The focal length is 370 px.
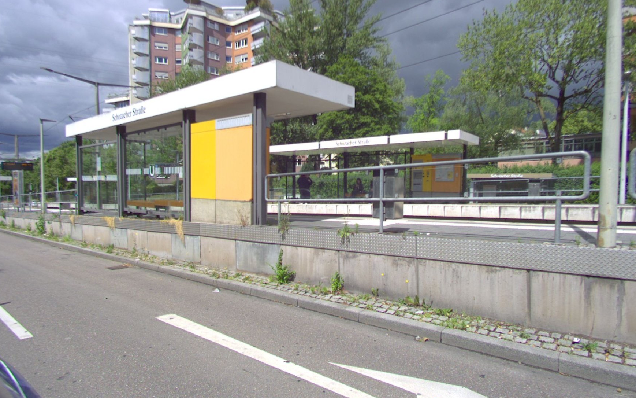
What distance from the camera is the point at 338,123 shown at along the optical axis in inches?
1376

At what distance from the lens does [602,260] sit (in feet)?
11.2

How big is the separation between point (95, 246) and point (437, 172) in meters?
12.9

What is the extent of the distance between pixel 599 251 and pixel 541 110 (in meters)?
28.1

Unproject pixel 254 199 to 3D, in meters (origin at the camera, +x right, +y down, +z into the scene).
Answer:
(-1.14, 0.02, 6.53)

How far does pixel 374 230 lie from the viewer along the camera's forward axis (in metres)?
5.36

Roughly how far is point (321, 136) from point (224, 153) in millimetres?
28984

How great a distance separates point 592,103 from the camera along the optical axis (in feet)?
82.9

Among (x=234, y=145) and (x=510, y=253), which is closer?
(x=510, y=253)

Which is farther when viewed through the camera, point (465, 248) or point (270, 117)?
point (270, 117)

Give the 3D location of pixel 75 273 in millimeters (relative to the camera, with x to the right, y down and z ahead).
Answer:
(-5076, 1511, 7463)

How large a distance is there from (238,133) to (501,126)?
3207 centimetres

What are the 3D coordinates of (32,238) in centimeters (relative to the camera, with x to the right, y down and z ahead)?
(-1144, 154, 1420)

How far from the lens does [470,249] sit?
162 inches

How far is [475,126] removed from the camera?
115 ft

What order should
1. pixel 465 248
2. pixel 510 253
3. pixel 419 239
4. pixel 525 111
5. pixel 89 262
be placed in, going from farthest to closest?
pixel 525 111 → pixel 89 262 → pixel 419 239 → pixel 465 248 → pixel 510 253

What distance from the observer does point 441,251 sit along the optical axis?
170 inches

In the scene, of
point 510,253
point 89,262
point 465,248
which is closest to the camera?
point 510,253

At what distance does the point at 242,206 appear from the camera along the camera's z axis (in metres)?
6.68

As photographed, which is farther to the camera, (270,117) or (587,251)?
(270,117)

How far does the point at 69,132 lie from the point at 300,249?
11.1 meters

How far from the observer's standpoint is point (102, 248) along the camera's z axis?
10.3 m

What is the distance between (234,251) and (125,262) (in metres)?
3.62
